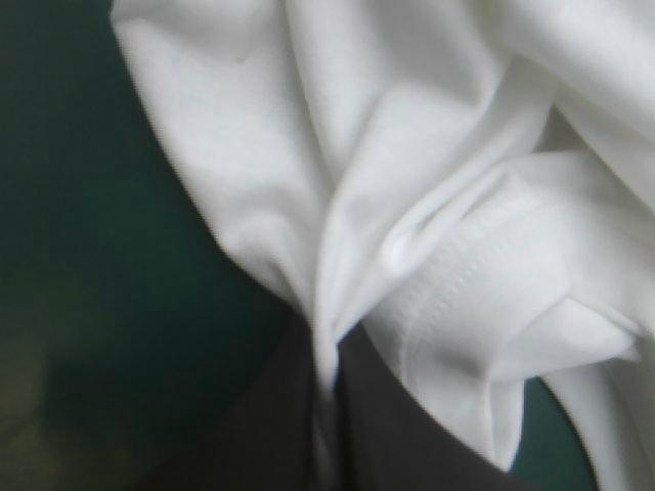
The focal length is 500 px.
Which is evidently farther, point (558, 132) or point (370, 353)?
point (558, 132)

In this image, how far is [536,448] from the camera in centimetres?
13.6

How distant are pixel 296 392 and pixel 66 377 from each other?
0.214 ft

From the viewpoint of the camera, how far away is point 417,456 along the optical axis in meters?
0.07

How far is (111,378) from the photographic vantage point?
0.12 m

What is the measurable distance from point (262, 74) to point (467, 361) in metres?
0.08

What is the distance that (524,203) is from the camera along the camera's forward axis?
124mm

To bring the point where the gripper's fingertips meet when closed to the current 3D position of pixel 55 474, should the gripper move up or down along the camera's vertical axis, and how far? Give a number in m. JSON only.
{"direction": "down", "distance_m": 0.027}

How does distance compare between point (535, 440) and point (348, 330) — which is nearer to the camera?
point (348, 330)

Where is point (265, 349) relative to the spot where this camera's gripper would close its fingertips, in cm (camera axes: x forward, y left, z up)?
(0.4, 1.6, 0.0)

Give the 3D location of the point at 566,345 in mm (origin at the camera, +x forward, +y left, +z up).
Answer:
(119, -57, -29)

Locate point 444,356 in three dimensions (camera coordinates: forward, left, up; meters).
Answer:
(0.117, -0.028, -0.031)

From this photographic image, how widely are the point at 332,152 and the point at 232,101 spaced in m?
0.03

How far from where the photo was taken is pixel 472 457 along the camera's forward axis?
6.6 cm

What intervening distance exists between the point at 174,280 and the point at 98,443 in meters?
0.04

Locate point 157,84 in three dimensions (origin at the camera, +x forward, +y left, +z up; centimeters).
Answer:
(11.4, 3.7, 3.0)

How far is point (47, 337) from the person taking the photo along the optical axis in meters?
0.12

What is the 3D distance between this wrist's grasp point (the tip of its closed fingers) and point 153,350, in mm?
42

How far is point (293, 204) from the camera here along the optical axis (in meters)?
0.12

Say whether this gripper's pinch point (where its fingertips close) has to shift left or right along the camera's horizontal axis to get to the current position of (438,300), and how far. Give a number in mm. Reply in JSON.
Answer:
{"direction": "right", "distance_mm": 25}

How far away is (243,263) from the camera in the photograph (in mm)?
115

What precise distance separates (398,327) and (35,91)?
0.10 meters

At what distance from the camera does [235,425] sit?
0.242ft

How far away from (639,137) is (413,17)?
6.0 centimetres
